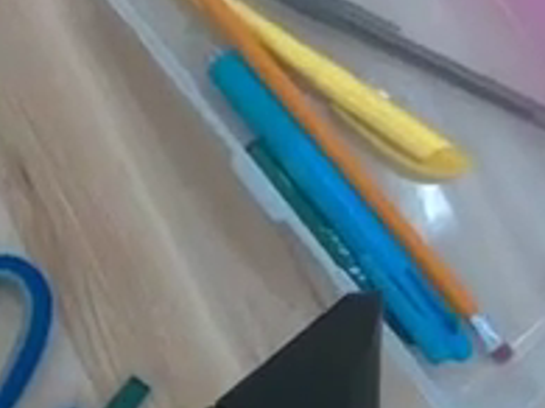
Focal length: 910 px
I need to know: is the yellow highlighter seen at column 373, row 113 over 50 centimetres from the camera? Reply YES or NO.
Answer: NO
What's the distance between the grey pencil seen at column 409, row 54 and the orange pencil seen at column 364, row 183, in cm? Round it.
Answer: 5
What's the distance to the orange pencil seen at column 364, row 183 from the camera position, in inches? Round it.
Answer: 12
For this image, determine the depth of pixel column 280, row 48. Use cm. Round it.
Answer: 32
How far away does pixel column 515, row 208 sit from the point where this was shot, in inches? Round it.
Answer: 13
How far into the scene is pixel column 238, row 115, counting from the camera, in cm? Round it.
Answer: 32
